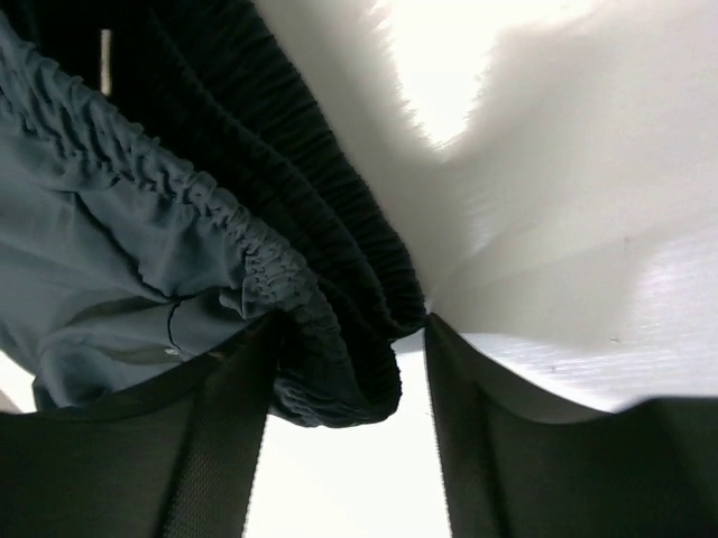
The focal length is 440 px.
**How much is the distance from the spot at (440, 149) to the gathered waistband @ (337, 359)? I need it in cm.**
6.9 cm

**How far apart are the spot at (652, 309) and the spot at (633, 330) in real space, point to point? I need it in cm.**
0.9 cm

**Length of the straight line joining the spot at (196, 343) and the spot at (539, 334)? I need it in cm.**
11.9 cm

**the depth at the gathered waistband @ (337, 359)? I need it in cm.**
13.5 cm

